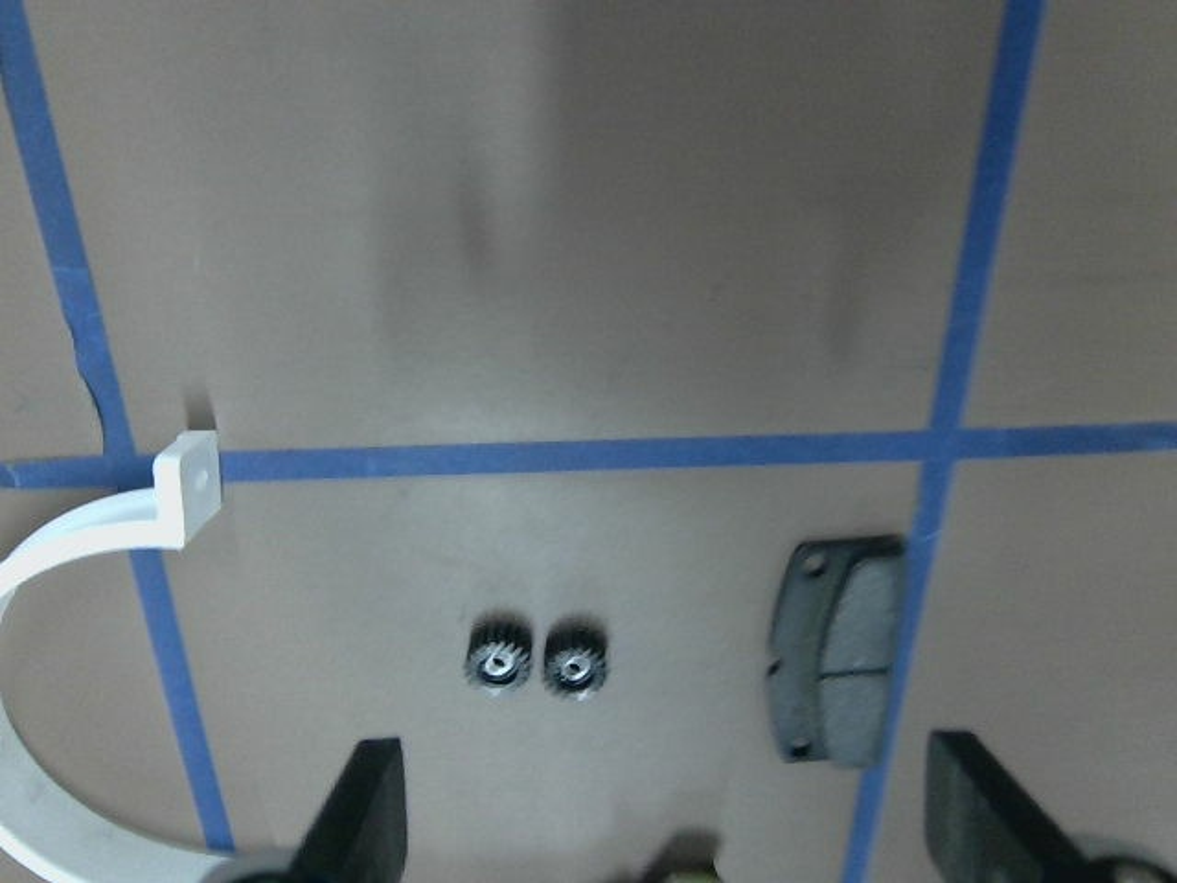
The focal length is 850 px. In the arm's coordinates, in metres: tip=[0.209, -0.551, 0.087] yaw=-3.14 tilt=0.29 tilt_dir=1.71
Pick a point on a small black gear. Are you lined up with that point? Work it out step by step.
Small black gear: pixel (497, 657)
Where the gripper would land: (620, 498)
Gap right in the image ≈ -0.041 m
Gap up in the image ≈ -0.056 m
Image right, in the arm's axes = (cos(yaw), sin(yaw)) = (cos(-3.14), sin(-3.14)) = (-1.000, -0.002)
Image up, in the arm's axes = (-sin(yaw), cos(yaw)) = (0.002, -1.000)
Move = gap right * image right + gap up * image up = -0.041 * (-1.000, -0.002) + (-0.056) * (0.002, -1.000) = (0.041, 0.056) m
Target = tip + move = (0.209, -0.551) + (0.041, 0.056) = (0.250, -0.495) m
Distance to move = sqrt(0.041^2 + 0.056^2) = 0.069 m
Lined up (within 0.02 m)? 0.069 >= 0.02, so no
